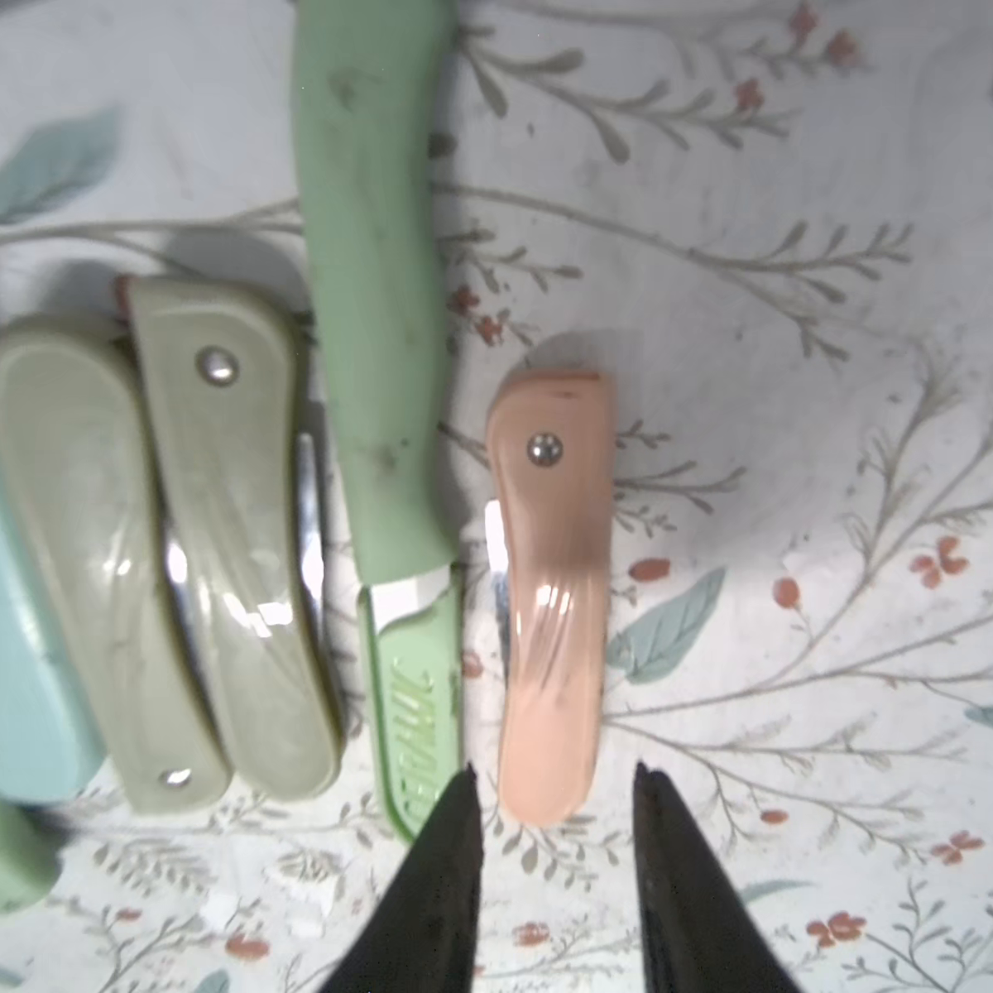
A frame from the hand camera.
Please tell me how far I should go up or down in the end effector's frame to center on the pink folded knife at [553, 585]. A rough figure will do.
3 cm up.
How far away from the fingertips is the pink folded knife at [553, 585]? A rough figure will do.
Roughly 3 cm.
